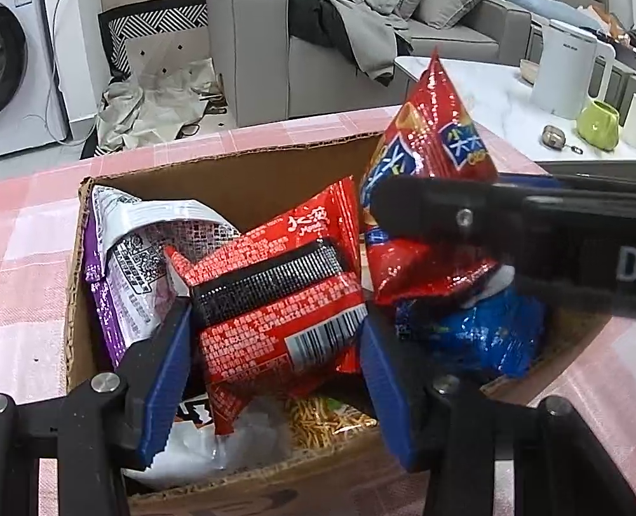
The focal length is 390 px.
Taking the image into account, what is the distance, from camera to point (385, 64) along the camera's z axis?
4.725 ft

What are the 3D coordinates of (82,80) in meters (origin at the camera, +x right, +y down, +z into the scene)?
(-1.044, -0.773, 1.379)

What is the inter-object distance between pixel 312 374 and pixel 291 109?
1636 mm

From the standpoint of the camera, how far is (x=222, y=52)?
1.58 meters

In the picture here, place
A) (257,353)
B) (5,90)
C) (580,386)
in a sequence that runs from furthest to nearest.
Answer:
(5,90) → (580,386) → (257,353)

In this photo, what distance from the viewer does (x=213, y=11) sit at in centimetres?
155.4

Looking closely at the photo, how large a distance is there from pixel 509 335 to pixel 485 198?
0.236 ft

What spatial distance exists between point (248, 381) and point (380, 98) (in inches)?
67.81

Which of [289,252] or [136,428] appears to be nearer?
[136,428]

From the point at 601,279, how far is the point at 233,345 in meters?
0.09

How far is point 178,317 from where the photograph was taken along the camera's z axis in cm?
10.2

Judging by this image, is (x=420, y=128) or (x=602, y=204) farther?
(x=420, y=128)

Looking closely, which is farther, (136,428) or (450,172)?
(450,172)

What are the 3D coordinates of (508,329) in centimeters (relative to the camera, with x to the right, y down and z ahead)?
(7.4, 2.9, 13.8)

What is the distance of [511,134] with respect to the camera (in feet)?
2.86

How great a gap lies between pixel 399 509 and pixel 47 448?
0.22 meters

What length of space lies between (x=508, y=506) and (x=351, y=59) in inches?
61.25

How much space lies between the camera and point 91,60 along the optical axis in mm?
1400

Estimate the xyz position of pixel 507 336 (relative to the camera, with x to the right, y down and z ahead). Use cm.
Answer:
(7.4, 3.2, 13.8)

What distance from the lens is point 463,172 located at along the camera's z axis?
0.12 metres

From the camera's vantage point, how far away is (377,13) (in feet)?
5.21

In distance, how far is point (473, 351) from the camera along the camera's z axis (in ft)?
0.46

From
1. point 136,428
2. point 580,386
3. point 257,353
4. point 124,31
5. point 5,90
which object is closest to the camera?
point 136,428
